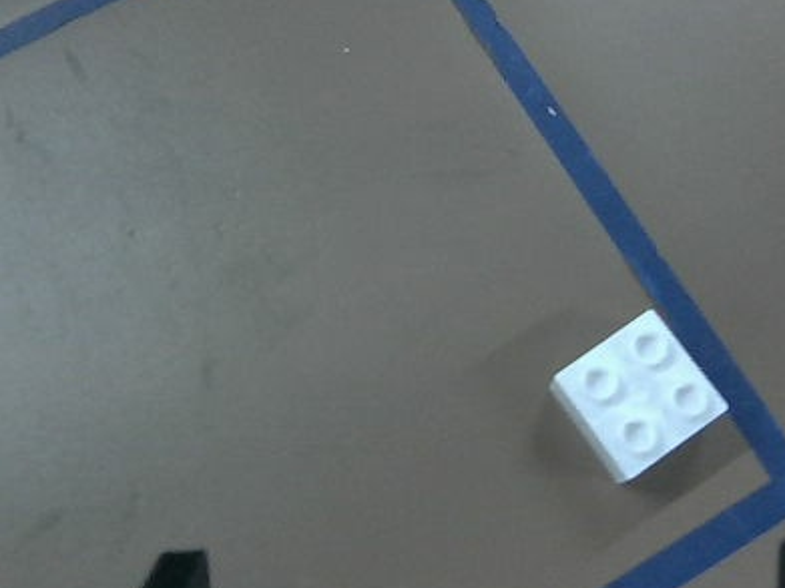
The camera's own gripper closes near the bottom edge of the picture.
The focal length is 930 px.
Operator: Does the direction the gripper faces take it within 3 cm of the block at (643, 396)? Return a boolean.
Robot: False
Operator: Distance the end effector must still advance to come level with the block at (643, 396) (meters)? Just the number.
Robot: 0.079
